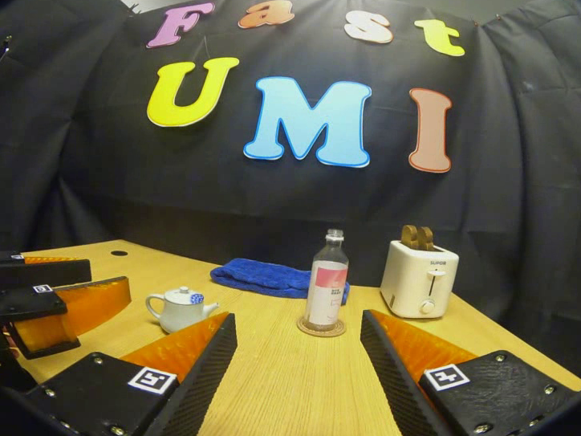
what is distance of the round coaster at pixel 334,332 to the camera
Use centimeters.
39 centimeters
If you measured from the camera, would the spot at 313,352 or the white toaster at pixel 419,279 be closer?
the spot at 313,352
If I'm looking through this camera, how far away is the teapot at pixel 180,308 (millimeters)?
302 millimeters
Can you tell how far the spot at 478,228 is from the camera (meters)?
0.63 meters
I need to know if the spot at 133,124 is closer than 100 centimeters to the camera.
yes
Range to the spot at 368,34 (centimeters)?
67 centimeters
